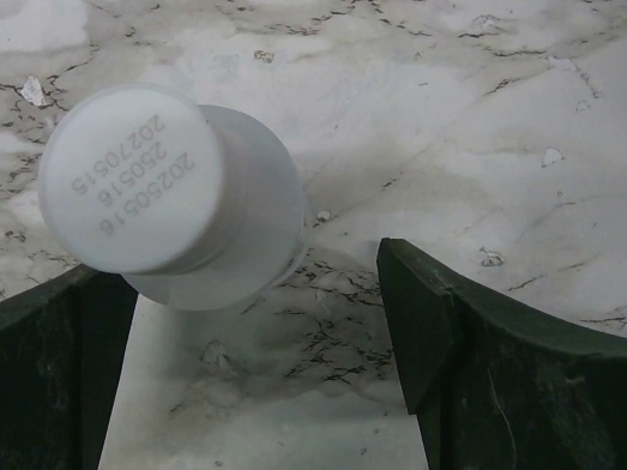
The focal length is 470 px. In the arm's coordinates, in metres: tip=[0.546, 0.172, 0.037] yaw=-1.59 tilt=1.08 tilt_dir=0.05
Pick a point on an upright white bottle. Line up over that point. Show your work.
Upright white bottle: at (173, 199)
Going straight down, the gripper lands at: (258, 248)
Offset right in the image ≈ 0.001 m
Offset up in the image ≈ 0.000 m
Image right, in the arm's axes = (cos(yaw), sin(yaw)) = (cos(-1.59), sin(-1.59)) = (-0.019, -1.000)
Image up, in the arm's axes = (-sin(yaw), cos(yaw)) = (1.000, -0.019)
Move = offset right × image right + offset up × image up = 0.001 × (-0.019, -1.000) + 0.000 × (1.000, -0.019) = (0.000, -0.001) m
New position = tip + move = (0.546, 0.172) + (0.000, -0.001) = (0.546, 0.171) m
Length of the move = √(0.000² + (-0.001)²) = 0.001 m
Already lined up (within 0.02 m)? 0.001 < 0.02, so yes
